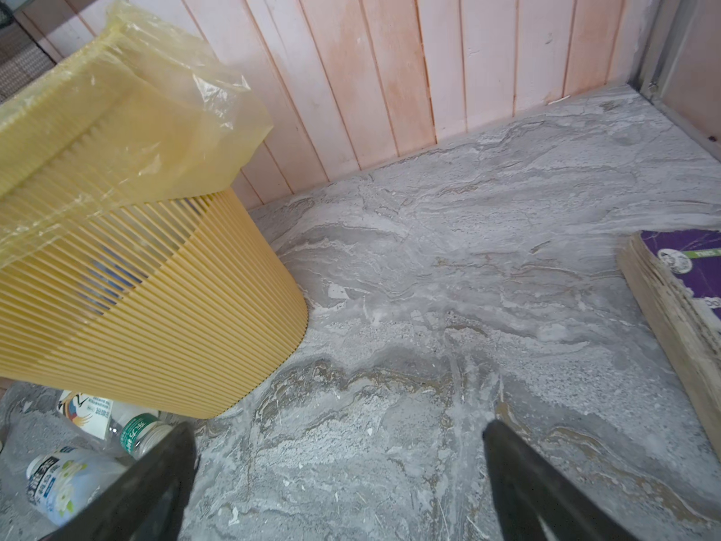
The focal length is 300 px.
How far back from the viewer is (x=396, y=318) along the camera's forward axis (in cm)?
35.0

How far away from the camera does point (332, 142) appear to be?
20.39 inches

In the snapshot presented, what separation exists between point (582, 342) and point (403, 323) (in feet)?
0.526

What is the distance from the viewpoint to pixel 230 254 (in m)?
0.253

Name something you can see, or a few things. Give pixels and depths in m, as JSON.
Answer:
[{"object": "floor", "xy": [442, 281], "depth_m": 0.357}]

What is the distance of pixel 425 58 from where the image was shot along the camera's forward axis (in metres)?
0.434

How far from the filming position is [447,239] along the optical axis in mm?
386

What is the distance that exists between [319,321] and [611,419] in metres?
0.283

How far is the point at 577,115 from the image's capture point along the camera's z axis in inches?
16.83

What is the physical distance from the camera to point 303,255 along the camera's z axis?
17.94 inches

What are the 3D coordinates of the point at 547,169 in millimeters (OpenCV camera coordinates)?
(232, -119, 395)

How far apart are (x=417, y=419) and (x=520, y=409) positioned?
0.087 metres

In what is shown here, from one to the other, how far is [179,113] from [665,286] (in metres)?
0.374

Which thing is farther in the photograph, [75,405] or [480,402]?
[75,405]

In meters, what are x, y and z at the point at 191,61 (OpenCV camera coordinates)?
(-0.114, -0.131, 0.192)

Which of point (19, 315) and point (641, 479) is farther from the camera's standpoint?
point (641, 479)

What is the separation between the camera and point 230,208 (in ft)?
0.838
